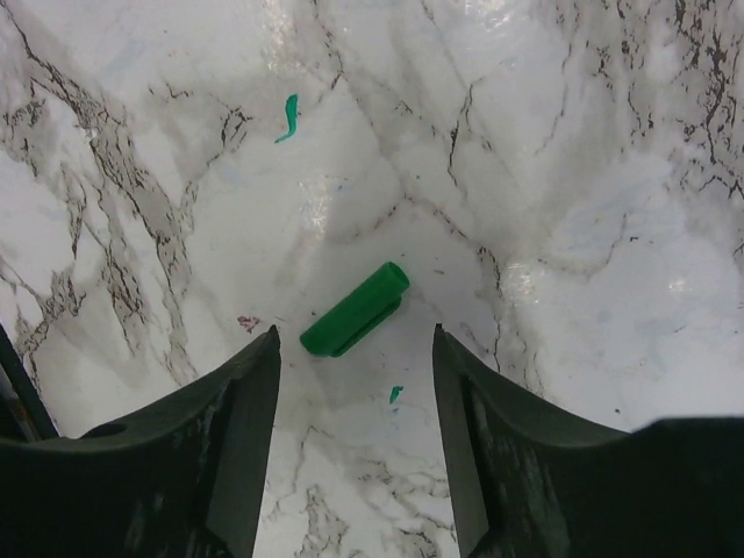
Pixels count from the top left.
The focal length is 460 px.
the green marker cap @ 355,308 measured width:
0.6 inches.
depth reading for the green marker cap @ 355,308:
6.1 inches.
